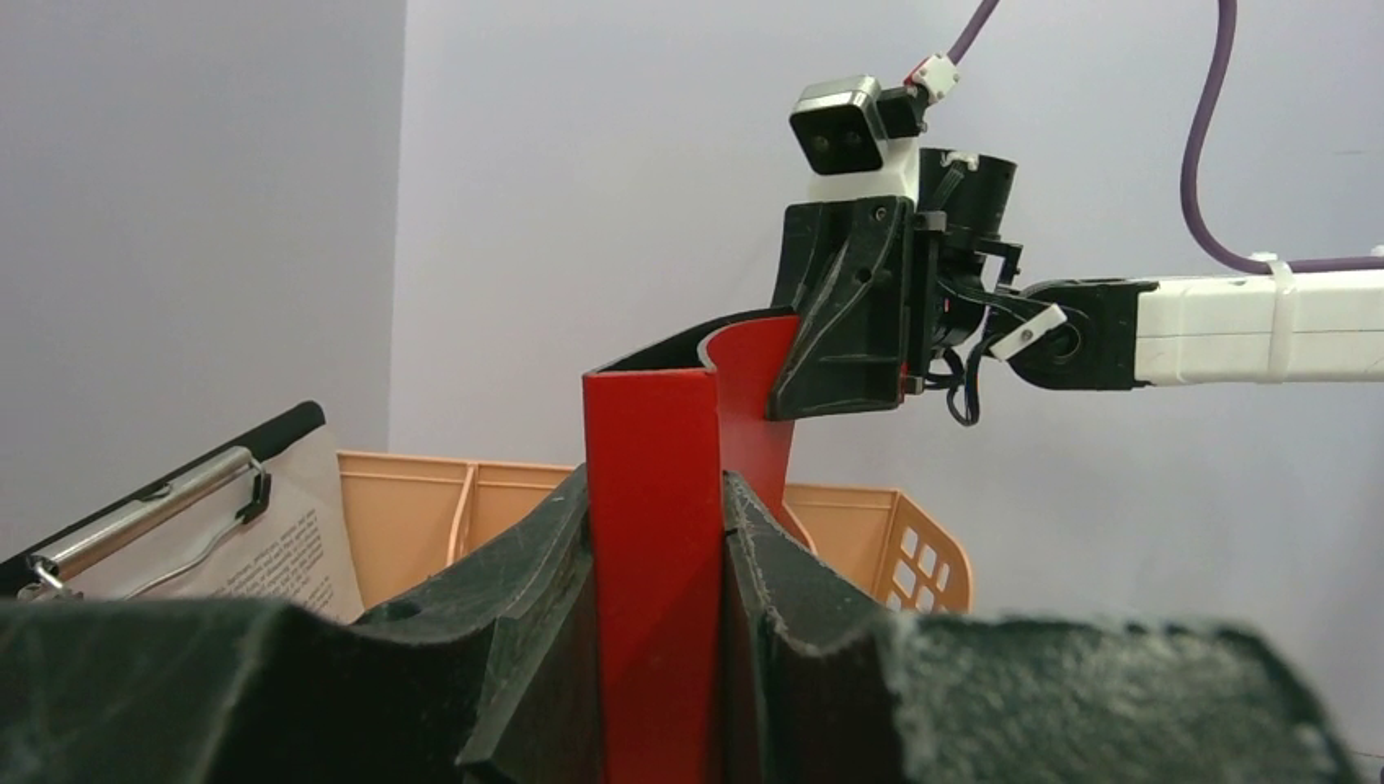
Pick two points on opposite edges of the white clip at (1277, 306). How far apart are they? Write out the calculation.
Real size ≈ 6.7 cm
Edges: (1272, 253), (1284, 380)
Size in pixels = √((1284 - 1272)² + (380 - 253)²) = 128 px
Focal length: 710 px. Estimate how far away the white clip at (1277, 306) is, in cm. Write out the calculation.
Distance from the camera = focal length × real size / size in pixels = 710 × 6.7 / 128 = 37.2 cm
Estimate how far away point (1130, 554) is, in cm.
67.0
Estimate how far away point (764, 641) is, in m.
0.062
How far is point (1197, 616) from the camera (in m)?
0.682
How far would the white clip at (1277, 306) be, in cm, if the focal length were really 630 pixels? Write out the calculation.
Distance from the camera = focal length × real size / size in pixels = 630 × 6.7 / 128 = 33.0 cm
